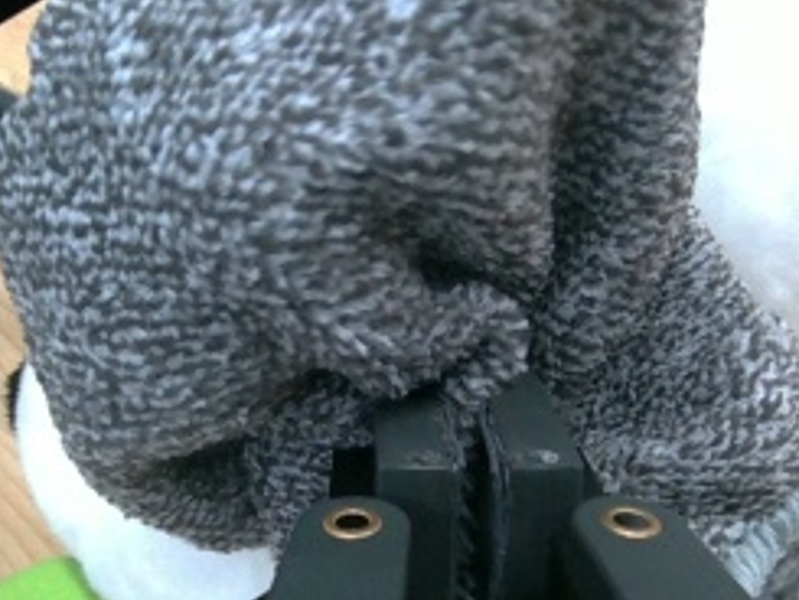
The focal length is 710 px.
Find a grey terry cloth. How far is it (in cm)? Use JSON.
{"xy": [340, 180], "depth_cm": 6.8}
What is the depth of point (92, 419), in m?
0.083
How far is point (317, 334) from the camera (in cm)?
7.6
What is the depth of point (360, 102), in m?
0.066
